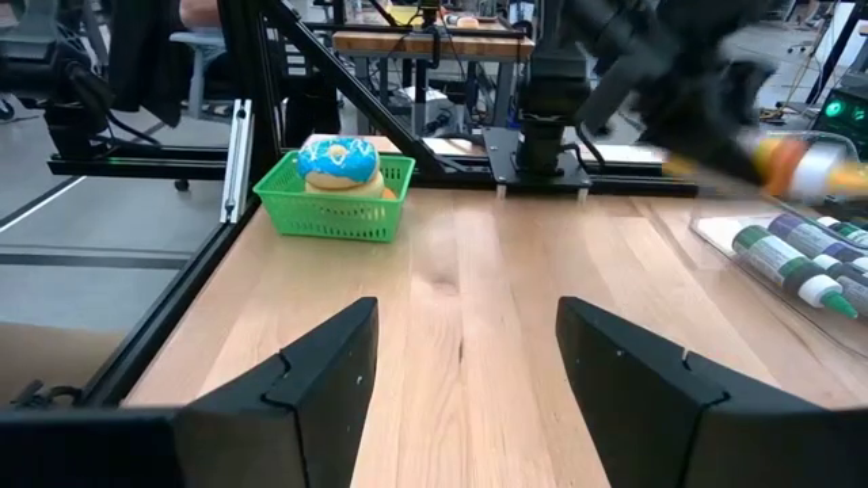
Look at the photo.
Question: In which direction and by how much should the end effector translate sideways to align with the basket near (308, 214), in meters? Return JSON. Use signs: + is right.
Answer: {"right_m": -0.134}

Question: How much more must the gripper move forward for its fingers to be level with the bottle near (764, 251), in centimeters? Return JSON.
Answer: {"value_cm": 28.7}

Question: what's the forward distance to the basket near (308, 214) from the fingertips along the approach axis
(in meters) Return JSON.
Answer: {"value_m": 0.324}

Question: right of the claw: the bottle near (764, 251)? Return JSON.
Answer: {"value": true}

